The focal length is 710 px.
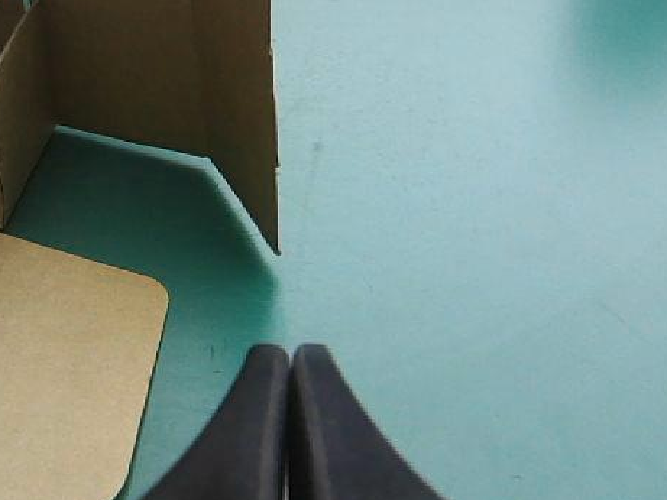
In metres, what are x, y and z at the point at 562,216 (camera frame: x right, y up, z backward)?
(0.127, 0.019, -0.410)

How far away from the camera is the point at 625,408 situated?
12.60 inches

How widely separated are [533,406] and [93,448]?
0.596 feet

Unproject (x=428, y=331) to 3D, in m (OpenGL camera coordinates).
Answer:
(0.044, -0.038, -0.341)

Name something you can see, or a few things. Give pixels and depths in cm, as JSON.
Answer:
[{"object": "bare teal-green tabletop", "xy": [514, 184], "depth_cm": 42.9}]

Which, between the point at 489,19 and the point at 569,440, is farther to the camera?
the point at 489,19

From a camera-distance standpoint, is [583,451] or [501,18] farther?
[501,18]

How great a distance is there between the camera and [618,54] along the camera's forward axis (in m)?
0.556

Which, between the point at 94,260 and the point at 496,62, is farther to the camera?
the point at 496,62

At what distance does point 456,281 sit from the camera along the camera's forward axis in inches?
14.45

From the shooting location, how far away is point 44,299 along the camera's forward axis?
33.0 cm

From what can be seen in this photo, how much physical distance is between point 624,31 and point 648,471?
1.324 feet

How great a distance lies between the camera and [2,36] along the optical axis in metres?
0.383

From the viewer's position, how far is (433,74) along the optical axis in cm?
51.7

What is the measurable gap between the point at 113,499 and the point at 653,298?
0.268 m

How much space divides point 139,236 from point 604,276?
0.240 meters

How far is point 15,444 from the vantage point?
0.908ft

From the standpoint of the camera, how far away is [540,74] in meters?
0.525
